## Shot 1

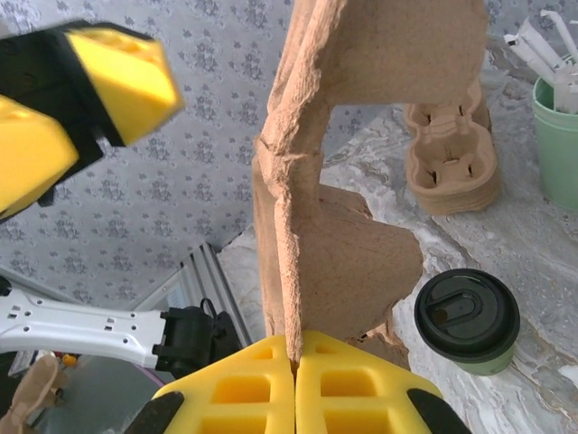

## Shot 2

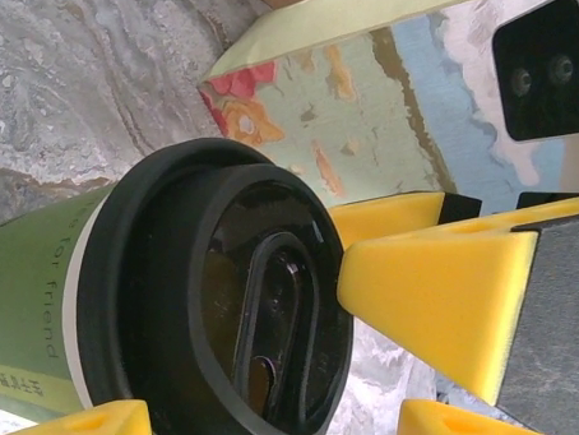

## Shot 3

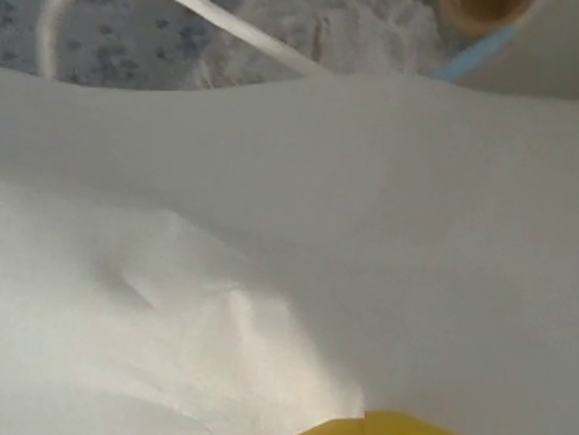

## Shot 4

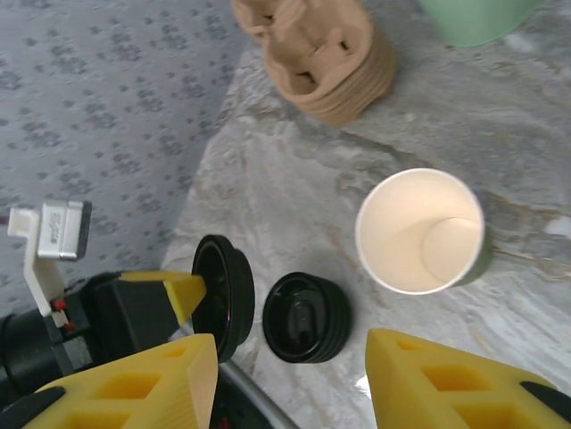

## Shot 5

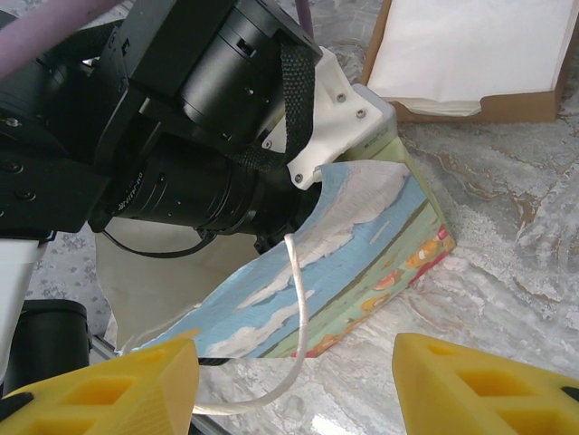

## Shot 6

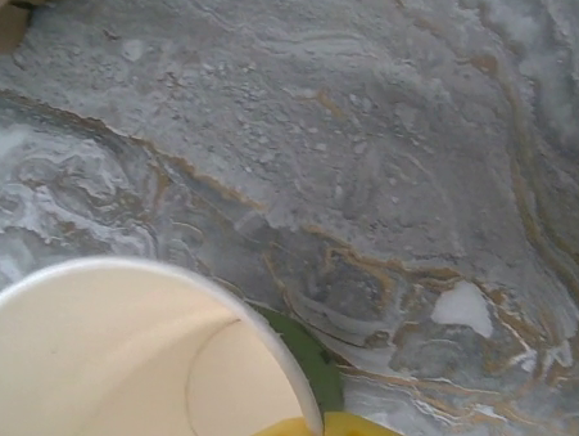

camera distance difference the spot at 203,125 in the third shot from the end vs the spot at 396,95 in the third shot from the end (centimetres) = 28.9
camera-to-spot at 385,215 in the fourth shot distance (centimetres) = 28.3
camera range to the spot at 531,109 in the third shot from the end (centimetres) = 30.6
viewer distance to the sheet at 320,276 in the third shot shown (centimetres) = 11.8
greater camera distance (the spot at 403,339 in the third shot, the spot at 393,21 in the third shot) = spot at 393,21 in the third shot
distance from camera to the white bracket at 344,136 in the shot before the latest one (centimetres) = 21.9
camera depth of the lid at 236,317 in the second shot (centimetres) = 11.6
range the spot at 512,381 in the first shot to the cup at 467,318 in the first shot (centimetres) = 12.4
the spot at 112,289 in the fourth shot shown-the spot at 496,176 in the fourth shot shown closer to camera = spot at 112,289 in the fourth shot shown
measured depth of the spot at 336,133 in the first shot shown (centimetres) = 79.8
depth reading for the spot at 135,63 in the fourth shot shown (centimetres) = 56.7
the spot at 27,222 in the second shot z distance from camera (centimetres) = 13.7
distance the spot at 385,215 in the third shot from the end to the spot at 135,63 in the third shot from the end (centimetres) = 50.1
